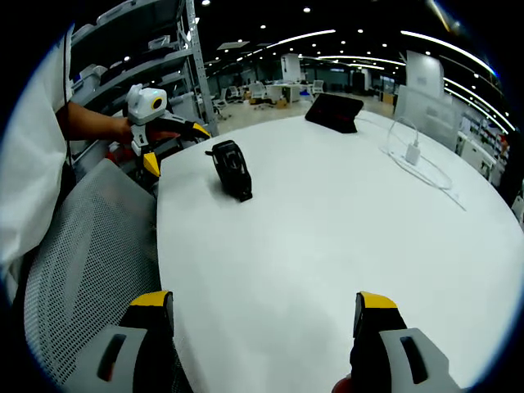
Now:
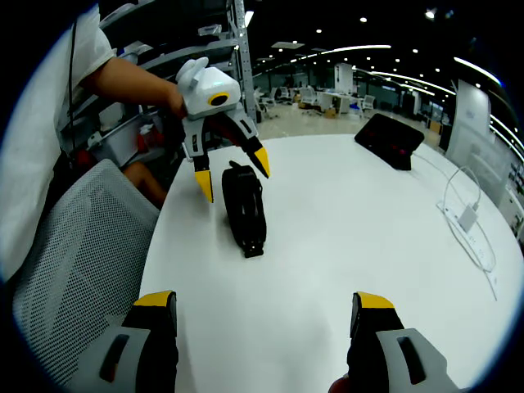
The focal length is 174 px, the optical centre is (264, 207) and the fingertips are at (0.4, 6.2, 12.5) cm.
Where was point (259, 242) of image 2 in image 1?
[248, 189]
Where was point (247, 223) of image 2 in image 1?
[236, 179]
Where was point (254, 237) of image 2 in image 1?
[243, 188]
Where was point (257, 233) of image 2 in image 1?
[245, 185]
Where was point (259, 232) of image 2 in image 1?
[247, 183]
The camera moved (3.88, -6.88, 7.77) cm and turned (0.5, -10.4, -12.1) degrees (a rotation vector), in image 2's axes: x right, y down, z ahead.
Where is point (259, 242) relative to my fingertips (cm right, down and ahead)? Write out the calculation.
In image 1: (248, 189)
Lens distortion: small
Without the rotation = (248, 189) rotated by (-0.5, 10.4, 12.1) degrees = (283, 191)
Disparity in y = 191 - 242 = -51 px
Pixels from centre = 191 - 207 = -16 px
Depth = (focal length * move down - pixels from centre * move ahead) / disparity = (174 * (-6.88) - (-16) * 7.77) / (-51) = (-1197.12 - (-124.32)) / (-51) = -1072.8 / (-51) = 21.0 cm
Right of the camera = (x - centre x) * depth / focal length = (259 - 264) * 21.0 / 174 = -0.6 cm
Down from the camera = (y - centre y) * depth / focal length = (242 - 207) * 21.0 / 174 = 4.2 cm
From the fingertips = (right, down, depth) - fingertips = (-0.6, 4.2, 21.0) - (0.4, 6.2, 12.5) = (-1.0, -2.0, 8.5) cm
Between the fingers? no
